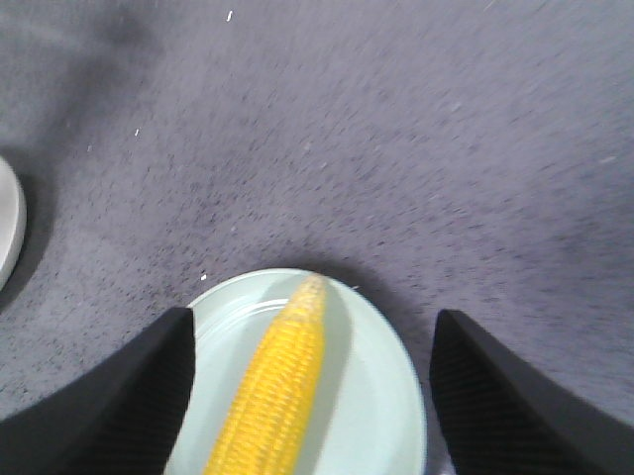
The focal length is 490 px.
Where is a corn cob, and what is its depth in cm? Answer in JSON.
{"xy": [259, 442], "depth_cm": 27.6}
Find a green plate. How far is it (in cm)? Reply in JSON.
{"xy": [367, 429], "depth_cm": 30.3}
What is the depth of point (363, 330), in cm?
31.8
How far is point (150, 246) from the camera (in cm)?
41.6
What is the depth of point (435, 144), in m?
0.376
